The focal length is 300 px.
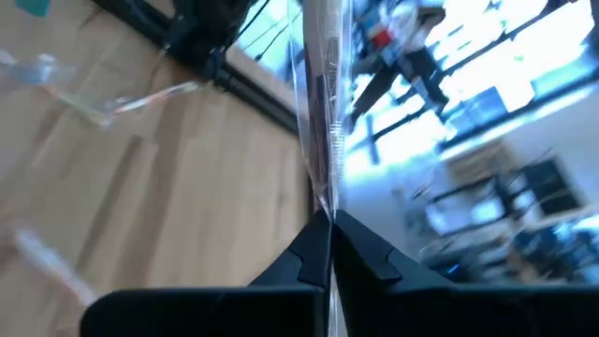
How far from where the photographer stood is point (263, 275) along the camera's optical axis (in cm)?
6.1

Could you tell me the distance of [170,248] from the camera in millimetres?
450

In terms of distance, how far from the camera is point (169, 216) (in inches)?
18.54

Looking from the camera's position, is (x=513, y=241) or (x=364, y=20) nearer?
(x=364, y=20)

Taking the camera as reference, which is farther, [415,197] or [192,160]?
[415,197]

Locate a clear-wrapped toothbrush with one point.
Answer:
[321,122]

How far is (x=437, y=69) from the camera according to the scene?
2687 mm

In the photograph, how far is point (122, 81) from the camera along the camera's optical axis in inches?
19.79

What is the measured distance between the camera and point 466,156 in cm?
423.1

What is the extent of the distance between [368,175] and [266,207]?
8.405ft

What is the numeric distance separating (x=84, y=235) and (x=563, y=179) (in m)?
3.875

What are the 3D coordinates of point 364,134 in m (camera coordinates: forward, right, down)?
(3.467, 0.671, -0.386)

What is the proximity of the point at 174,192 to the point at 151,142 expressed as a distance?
0.092 meters

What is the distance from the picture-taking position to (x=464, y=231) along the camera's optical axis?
3451mm

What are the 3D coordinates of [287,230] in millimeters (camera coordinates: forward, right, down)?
(655, -39, 135)

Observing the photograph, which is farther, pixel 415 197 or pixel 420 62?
pixel 415 197

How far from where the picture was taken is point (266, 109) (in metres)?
0.759

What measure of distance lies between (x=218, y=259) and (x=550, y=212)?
3.571m
